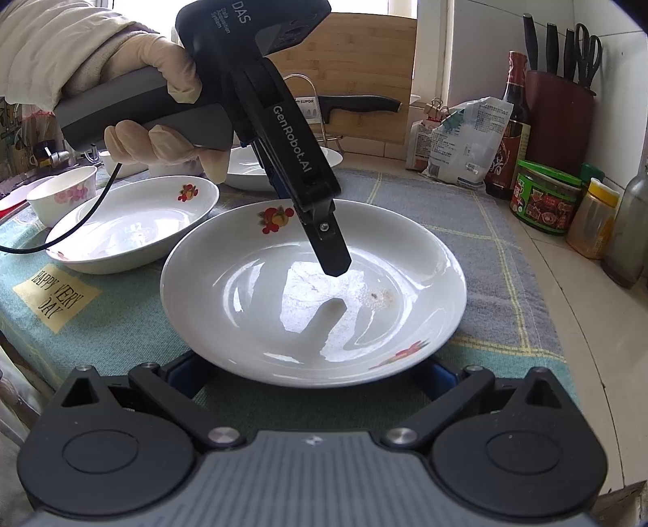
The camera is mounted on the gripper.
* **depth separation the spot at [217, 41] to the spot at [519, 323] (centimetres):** 6.6
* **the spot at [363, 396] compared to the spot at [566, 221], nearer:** spot at [363, 396]
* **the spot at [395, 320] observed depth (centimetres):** 17.5
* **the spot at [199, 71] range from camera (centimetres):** 13.4
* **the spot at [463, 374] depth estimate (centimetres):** 8.8
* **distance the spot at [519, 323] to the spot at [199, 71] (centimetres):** 26.4
